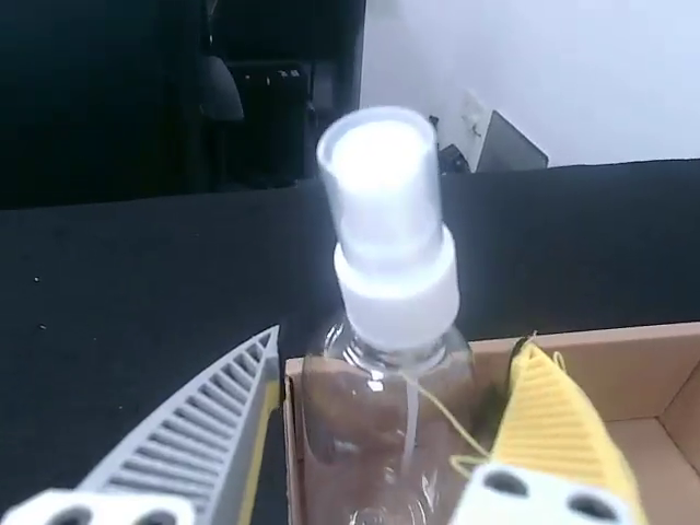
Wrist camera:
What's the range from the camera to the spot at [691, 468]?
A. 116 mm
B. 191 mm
B. 191 mm
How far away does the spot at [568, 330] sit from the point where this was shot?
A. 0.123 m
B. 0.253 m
B. 0.253 m
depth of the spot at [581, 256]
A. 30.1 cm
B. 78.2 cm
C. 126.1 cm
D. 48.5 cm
A. 30.1 cm
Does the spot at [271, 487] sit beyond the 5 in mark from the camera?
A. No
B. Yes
B. Yes
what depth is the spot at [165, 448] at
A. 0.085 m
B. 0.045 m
A. 0.085 m
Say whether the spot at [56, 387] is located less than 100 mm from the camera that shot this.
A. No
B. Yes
A. No
